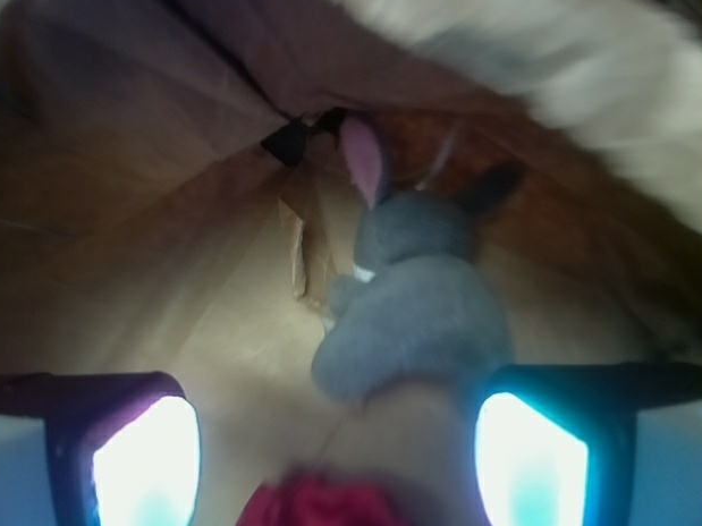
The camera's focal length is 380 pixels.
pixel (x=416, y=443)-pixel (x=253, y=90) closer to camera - Pixel (x=253, y=90).
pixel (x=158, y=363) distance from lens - 13.9 centimeters.
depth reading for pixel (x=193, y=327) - 14.2 centimeters.
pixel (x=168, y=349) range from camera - 14.0 centimeters.
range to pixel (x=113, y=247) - 12.6 centimeters.
